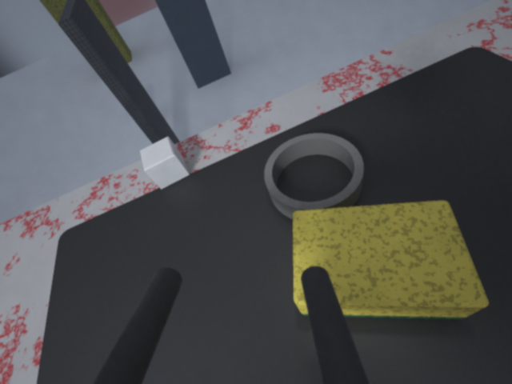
> To aim at the roll of tape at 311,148, where should the TCP go, across and up or down, in mm? Answer in a sentence.
64mm right and 25mm up should do it.
> Compute the distance along the gripper's forward axis from the finger tips to the block at 163,162. Give it in mm. Tell me briefly.
Approx. 181mm.
> Compute the lateral displacement of the spot at 356,338 from the center of the fingertips. Give it in mm. Tell me briefly.
Around 77mm right.
> Measure the gap from the fingertips to the sponge at 390,260. Give it in mm. Tell me briefly.
Roughly 104mm.
> Sighting down the gripper, is the block at 163,162 within 40mm of that line? Answer yes or no.
no
